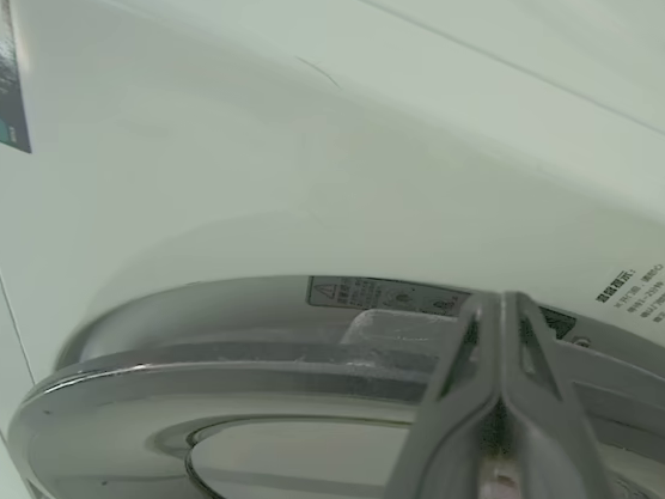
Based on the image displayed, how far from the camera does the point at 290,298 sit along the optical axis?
0.661 ft

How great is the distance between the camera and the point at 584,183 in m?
0.154

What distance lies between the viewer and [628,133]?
174mm

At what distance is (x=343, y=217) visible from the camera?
0.181 metres
